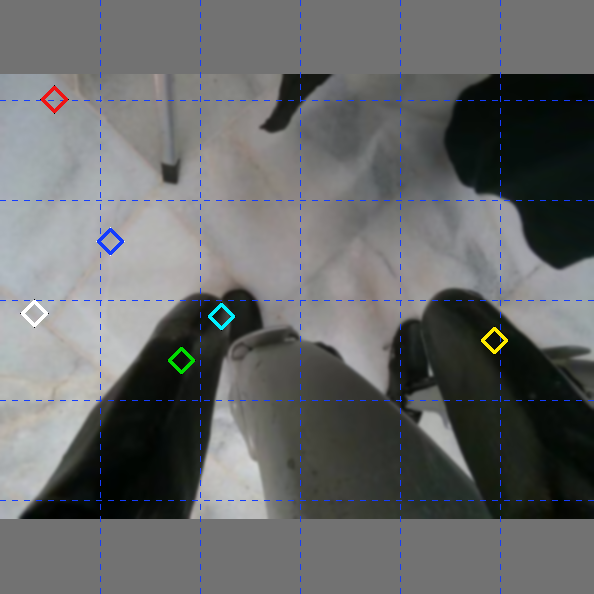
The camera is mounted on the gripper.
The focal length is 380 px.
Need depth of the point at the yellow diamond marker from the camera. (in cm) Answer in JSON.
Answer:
{"estimate_cm": 7.6}
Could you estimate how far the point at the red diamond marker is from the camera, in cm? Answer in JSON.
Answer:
{"estimate_cm": 55.8}
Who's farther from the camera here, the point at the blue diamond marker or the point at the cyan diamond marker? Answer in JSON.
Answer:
{"estimate": "point at the blue diamond marker"}
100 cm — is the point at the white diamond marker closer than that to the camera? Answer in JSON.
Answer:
{"estimate": true}
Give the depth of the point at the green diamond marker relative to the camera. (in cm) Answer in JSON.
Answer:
{"estimate_cm": 6.8}
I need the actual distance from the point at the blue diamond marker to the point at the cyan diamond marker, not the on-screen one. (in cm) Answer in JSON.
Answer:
{"estimate_cm": 56.8}
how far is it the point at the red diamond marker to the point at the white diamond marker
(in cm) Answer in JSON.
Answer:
{"estimate_cm": 32.3}
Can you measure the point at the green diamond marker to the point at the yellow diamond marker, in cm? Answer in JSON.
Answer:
{"estimate_cm": 6.1}
